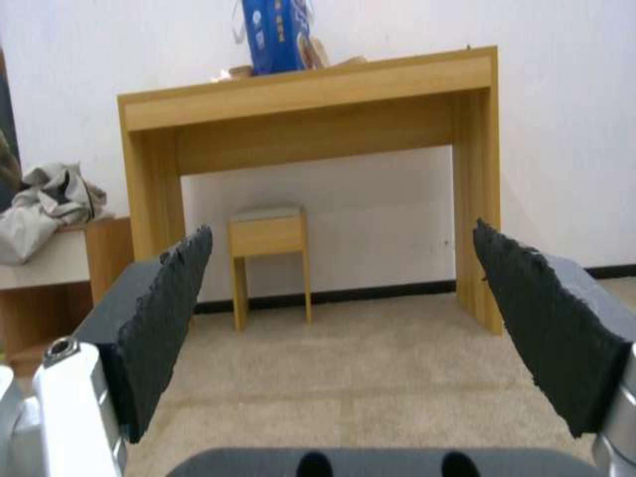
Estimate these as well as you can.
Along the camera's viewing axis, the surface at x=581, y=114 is 60.8 in out.
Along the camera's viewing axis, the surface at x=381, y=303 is 63.0 in out.
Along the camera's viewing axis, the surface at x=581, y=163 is 61.4 in out.
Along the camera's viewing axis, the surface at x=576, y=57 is 60.0 in out.
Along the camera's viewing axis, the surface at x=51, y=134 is 68.0 in out.
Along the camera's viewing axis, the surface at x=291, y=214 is 56.3 in out.
